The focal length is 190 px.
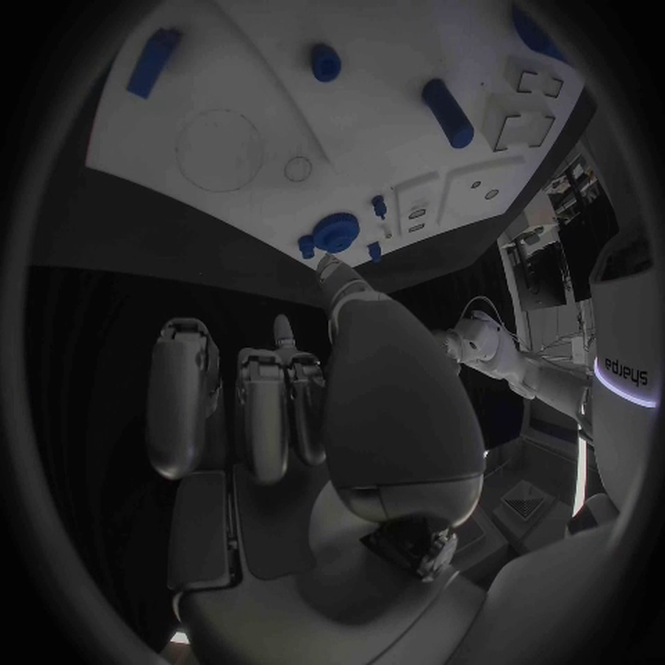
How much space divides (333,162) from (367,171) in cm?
4.1

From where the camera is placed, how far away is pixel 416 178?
162 mm

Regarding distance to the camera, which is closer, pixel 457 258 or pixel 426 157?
pixel 426 157

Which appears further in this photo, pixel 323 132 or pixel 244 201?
pixel 244 201

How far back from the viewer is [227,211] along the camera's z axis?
5.84 inches

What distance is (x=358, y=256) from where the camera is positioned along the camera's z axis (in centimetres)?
33.3

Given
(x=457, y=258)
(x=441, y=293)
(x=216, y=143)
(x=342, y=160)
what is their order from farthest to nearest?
(x=441, y=293) → (x=457, y=258) → (x=342, y=160) → (x=216, y=143)

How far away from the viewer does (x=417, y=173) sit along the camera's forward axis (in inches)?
6.18

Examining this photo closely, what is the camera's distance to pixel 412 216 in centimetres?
22.0

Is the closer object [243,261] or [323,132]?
[323,132]

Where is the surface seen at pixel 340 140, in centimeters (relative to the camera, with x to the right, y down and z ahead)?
(0.8, -11.0, 10.6)

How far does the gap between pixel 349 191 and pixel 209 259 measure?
0.188 meters

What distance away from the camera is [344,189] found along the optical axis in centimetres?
16.6

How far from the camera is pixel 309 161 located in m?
0.127

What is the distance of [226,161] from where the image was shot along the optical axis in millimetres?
102

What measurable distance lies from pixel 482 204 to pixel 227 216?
0.345 m

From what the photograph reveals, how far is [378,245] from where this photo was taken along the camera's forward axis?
0.948ft

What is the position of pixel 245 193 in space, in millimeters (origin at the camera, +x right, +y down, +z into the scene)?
(-73, -98, 137)

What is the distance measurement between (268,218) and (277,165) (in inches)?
2.38

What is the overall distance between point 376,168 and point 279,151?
91 millimetres

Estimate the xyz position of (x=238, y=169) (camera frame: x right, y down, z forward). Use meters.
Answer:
(-0.069, -0.101, 0.113)

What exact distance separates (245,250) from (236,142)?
13.7 centimetres

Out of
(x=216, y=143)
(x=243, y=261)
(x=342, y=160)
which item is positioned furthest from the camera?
(x=243, y=261)
